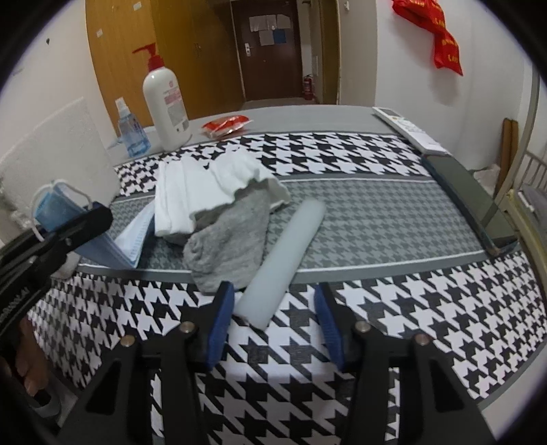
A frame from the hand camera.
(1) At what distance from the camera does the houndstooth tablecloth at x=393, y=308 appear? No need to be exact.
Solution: About 11 cm
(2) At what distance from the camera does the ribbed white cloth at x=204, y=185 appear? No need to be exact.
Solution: About 15 cm
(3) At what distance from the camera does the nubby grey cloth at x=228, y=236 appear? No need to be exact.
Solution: About 13 cm
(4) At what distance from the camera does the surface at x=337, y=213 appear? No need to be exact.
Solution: About 17 cm
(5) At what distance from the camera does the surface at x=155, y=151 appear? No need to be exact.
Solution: About 32 cm
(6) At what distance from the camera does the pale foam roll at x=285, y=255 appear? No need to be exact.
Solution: About 14 cm
